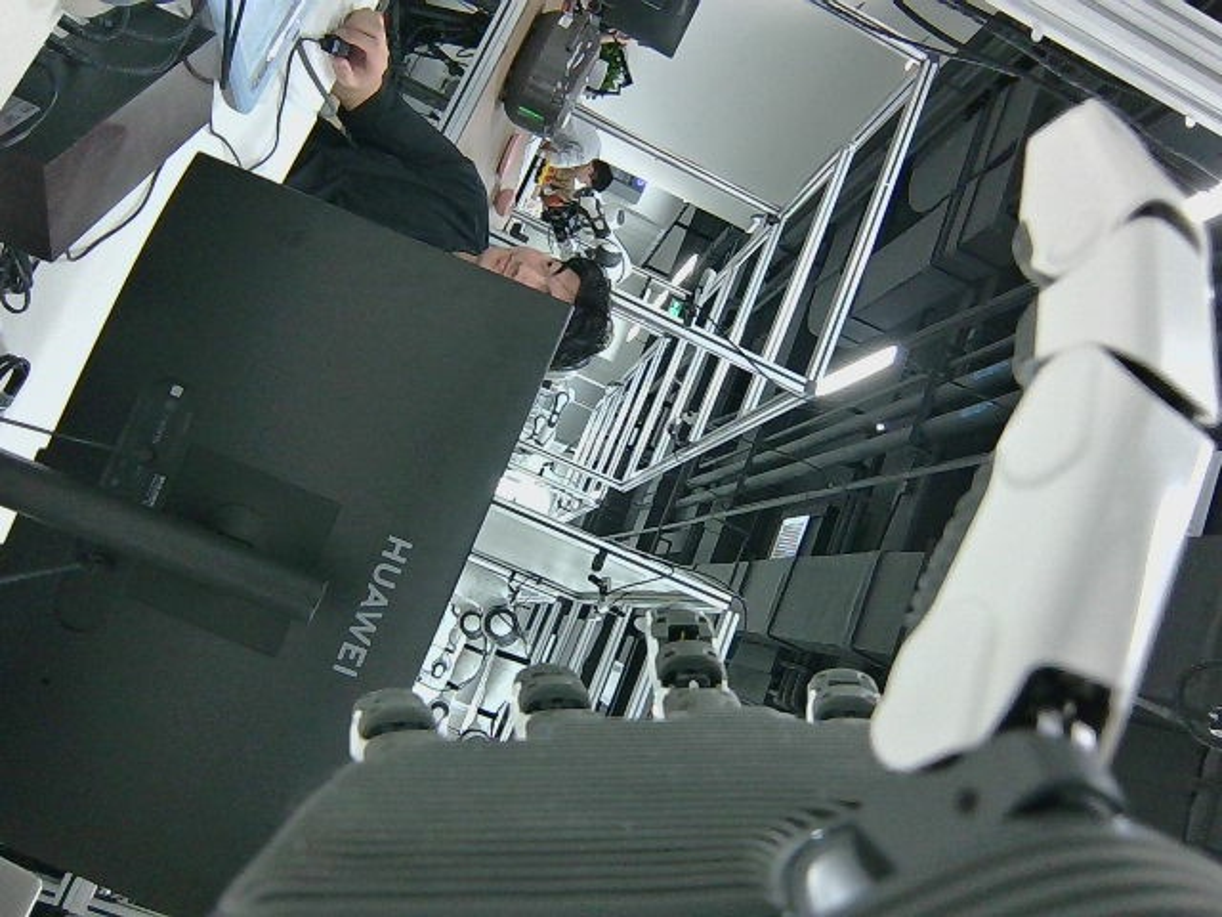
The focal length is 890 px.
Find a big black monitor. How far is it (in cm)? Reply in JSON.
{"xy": [354, 371], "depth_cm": 66.4}
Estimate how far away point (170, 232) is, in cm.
67.1
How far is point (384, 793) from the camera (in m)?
0.09
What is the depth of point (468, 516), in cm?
66.1
